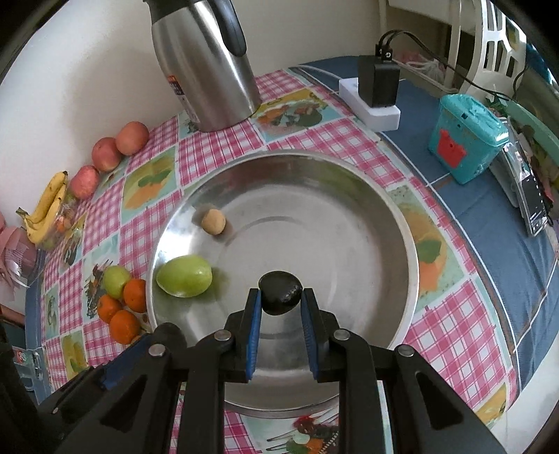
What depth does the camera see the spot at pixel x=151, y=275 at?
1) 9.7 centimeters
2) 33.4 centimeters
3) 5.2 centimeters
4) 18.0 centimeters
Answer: 4
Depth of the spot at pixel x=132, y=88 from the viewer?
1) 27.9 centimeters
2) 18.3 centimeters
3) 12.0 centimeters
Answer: 1
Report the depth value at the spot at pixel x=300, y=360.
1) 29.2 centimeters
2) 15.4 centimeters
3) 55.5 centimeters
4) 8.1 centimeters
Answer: 2
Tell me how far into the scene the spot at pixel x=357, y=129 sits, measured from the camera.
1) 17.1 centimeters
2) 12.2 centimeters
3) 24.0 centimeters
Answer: 3
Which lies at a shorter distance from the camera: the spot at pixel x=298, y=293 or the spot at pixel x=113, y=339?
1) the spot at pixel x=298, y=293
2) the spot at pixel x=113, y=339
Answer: 1
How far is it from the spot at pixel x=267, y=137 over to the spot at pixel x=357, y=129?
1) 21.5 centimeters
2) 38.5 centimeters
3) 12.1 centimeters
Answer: 3
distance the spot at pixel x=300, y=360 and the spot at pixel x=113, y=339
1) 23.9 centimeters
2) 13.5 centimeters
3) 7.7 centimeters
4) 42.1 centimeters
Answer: 1
